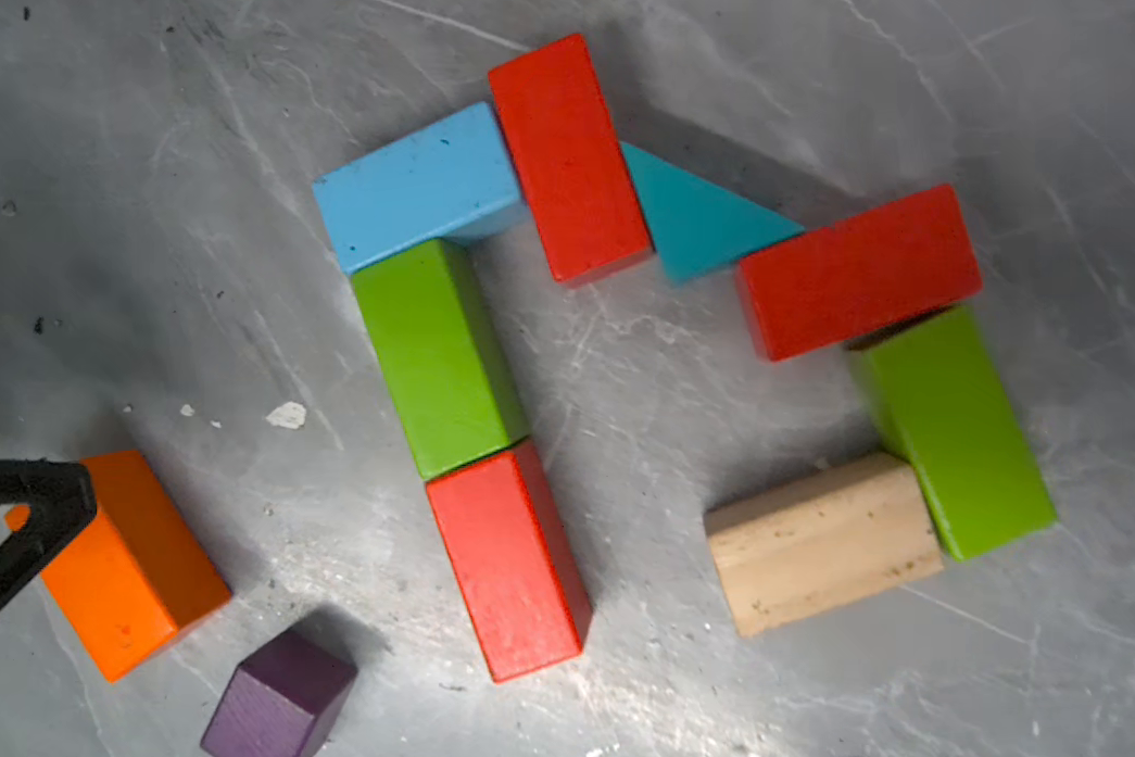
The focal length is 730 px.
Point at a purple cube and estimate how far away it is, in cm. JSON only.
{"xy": [277, 713], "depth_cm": 22.2}
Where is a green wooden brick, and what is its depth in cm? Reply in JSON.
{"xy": [929, 377], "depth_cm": 19.8}
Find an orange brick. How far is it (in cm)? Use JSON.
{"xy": [131, 581], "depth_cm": 22.4}
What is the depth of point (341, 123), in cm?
24.2
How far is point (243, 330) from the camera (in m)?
0.25
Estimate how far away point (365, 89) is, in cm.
24.0
